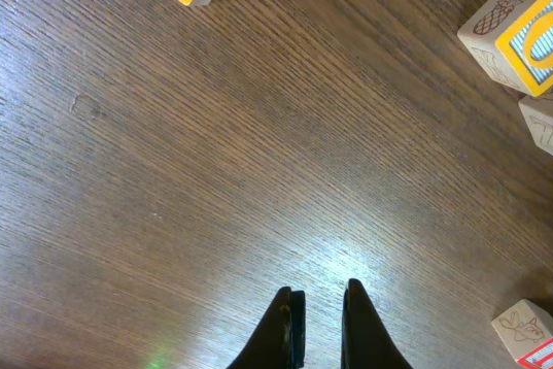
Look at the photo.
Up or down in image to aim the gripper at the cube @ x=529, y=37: up
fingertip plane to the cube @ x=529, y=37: 5.5 cm
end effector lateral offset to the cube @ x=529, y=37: right by 7.6 cm
